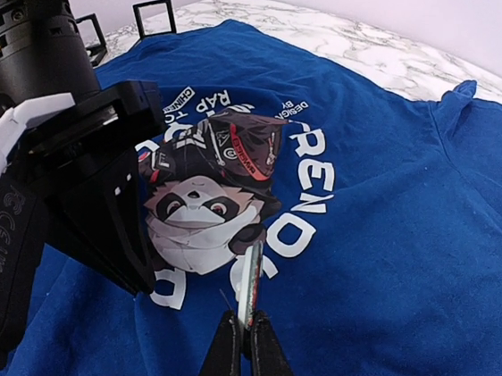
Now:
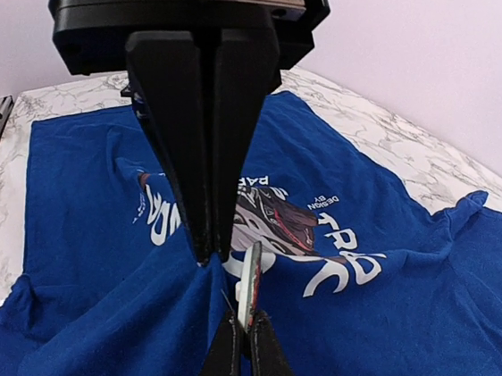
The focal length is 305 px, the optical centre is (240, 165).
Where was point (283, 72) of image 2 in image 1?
[232, 5]
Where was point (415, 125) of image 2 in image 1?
[383, 30]
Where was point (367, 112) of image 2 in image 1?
[327, 26]
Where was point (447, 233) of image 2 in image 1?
[438, 141]
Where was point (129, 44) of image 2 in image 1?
moved
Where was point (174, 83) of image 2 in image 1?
moved
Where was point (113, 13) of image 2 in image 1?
moved
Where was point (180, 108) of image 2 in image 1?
moved
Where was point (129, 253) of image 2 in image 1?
hidden
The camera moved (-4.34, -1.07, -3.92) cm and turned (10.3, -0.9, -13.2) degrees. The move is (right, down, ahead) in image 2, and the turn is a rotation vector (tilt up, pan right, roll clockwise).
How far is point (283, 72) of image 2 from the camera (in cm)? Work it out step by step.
Same point in image 1: (232, 5)
Lens distortion: too large to triangulate
Depth ≈ 72.5 cm
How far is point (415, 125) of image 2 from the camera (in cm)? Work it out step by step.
Same point in image 1: (383, 30)
Lens distortion: too large to triangulate
Depth ≈ 52.6 cm
